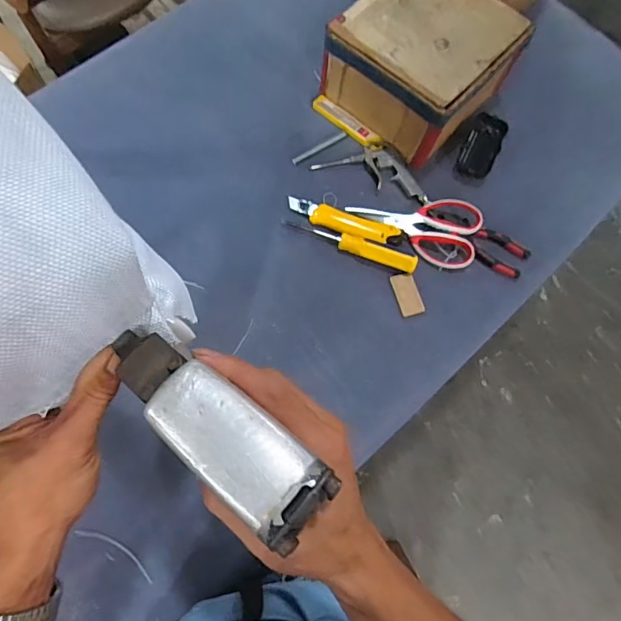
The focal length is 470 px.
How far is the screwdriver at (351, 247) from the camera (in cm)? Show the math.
Opposite edges: (285, 222), (416, 267)
Physical span parallel to the image plane ≈ 20.2 cm
Span in the image = √((416 − 285)² + (267 − 222)²) = 139 px
Depth = focal length × physical span / span in the image = 470 × 20.2 / 139 = 68.3 cm
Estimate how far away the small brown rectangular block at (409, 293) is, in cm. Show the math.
Opposite edges: (399, 274), (415, 316)
Physical span parallel to the image plane ≈ 6.4 cm
Span in the image = √((415 − 399)² + (316 − 274)²) = 45 px
Depth = focal length × physical span / span in the image = 470 × 6.4 / 45 = 66.8 cm
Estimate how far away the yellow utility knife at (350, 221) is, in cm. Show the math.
Opposite edges: (287, 201), (401, 236)
Physical span parallel to the image plane ≈ 17.6 cm
Span in the image = √((401 − 287)² + (236 − 201)²) = 119 px
Depth = focal length × physical span / span in the image = 470 × 17.6 / 119 = 69.5 cm
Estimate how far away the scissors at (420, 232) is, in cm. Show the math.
Opposite edges: (345, 209), (480, 209)
Physical span parallel to the image plane ≈ 19.7 cm
Span in the image = 480 − 345 = 135 px
Depth = focal length × physical span / span in the image = 470 × 19.7 / 135 = 68.6 cm
